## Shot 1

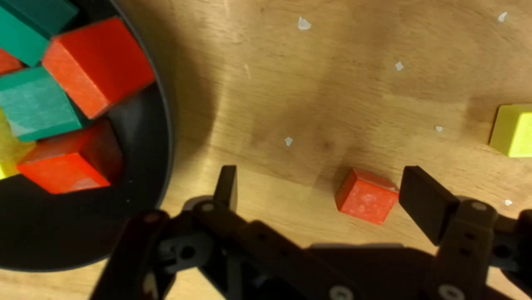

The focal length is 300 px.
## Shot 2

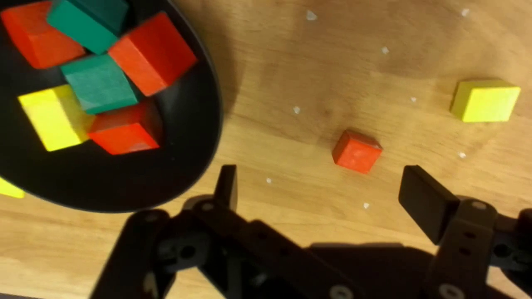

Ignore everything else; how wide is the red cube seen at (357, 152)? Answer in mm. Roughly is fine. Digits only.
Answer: 37
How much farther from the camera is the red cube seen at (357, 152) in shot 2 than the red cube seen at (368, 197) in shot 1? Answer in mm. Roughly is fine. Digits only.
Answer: 60
